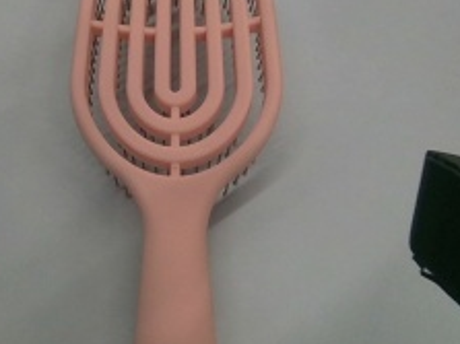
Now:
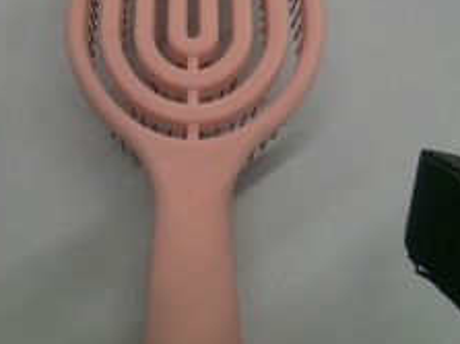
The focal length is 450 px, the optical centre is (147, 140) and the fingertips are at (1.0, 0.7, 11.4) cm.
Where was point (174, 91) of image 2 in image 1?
[159, 136]
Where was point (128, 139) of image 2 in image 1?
[121, 175]
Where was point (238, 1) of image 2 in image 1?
[212, 61]
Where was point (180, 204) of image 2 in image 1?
[164, 230]
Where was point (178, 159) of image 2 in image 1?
[163, 193]
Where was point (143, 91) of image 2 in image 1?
[133, 135]
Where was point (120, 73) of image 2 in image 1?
[114, 120]
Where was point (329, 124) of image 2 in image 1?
[294, 163]
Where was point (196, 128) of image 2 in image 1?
[178, 166]
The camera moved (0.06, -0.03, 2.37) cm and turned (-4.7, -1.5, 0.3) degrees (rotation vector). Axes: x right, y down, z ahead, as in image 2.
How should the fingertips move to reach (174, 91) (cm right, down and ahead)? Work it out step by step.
Match in image 1: (159, 136)
Lens distortion: small
Without the rotation = (159, 136) rotated by (4.7, 1.5, -0.3) degrees = (171, 99)
Shift in y = 99 − 91 = 8 px, too small to triangulate
Depth ≈ 12.7 cm
Right of the camera = (x − centre x) × depth ÷ focal length = (174 − 147) × 12.7 ÷ 450 = 0.8 cm
Down from the camera = (y − centre y) × depth ÷ focal length = (91 − 140) × 12.7 ÷ 450 = -1.4 cm
From the fingertips = (right, down, depth) − fingertips = (0.8, -1.4, 12.7) − (1.0, 0.7, 11.4) = (-0.2, -2.1, 1.3) cm
If I closed now, would that point be between the fingertips? no
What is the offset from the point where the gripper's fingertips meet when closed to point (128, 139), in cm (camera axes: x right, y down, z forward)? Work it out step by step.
Match in image 1: (121, 175)
Lens distortion: small
Without the rotation = (121, 175) rotated by (4.7, 1.5, -0.3) degrees = (133, 138)
Shift in x = 133 − 128 = 5 px, too small to triangulate
Depth ≈ 12.3 cm
Right of the camera = (x − centre x) × depth ÷ focal length = (128 − 147) × 12.3 ÷ 450 = -0.5 cm
Down from the camera = (y − centre y) × depth ÷ focal length = (139 − 140) × 12.3 ÷ 450 = 0.0 cm
From the fingertips = (right, down, depth) − fingertips = (-0.5, 0.0, 12.3) − (1.0, 0.7, 11.4) = (-1.5, -0.7, 0.9) cm
If I closed now, would that point be between the fingertips? maybe
